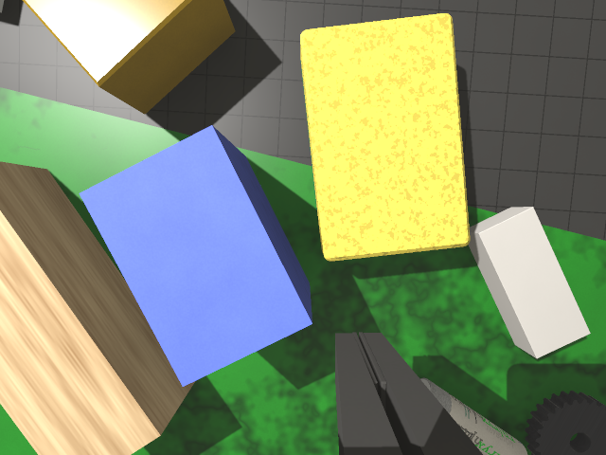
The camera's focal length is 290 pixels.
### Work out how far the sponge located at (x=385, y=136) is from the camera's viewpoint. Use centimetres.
About 13.7 cm.

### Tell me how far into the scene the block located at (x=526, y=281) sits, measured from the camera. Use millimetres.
About 152 mm.

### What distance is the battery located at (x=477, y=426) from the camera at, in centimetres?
About 15.7 cm.

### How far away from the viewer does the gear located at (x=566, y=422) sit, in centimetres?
About 16.6 cm.

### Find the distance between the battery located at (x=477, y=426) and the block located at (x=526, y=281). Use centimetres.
About 8.2 cm.

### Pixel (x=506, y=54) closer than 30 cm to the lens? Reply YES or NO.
YES.

